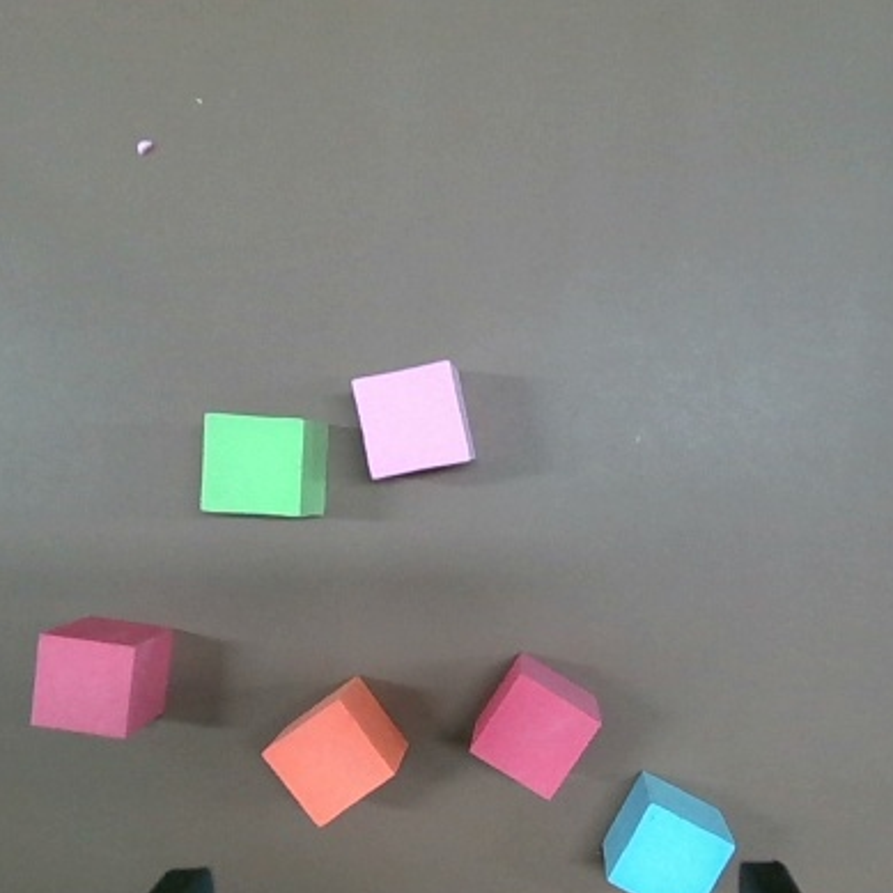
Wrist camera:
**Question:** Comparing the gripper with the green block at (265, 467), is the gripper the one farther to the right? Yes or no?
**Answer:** yes

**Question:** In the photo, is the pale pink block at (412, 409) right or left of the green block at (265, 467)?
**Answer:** right

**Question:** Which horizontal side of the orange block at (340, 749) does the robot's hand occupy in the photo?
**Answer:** right

